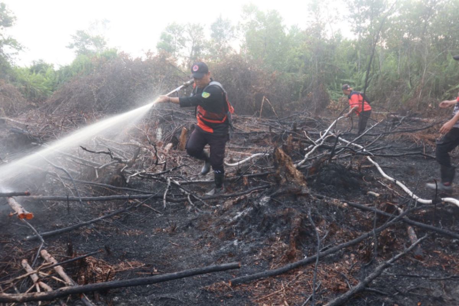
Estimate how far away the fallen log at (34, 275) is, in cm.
235.4
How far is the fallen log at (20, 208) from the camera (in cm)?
309.6
